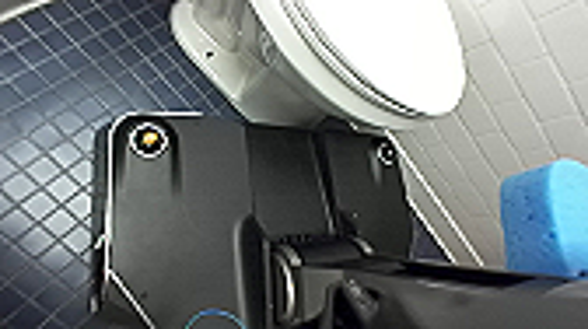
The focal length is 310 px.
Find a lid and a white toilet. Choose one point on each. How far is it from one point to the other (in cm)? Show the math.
Lid: pixel (383, 40), depth ≈ 53.8 cm
White toilet: pixel (355, 61), depth ≈ 49.8 cm
Offset in the image plane ≈ 7.6 cm
Depth offset = 53.8 - 49.8 = 4.0 cm
Straight-line distance = √(offset in the image plane² + depth offset²) = √(7.6² + 4.0²) = 8.6 cm
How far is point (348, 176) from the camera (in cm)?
69.0
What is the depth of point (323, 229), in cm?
65.3
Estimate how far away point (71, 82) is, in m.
0.71
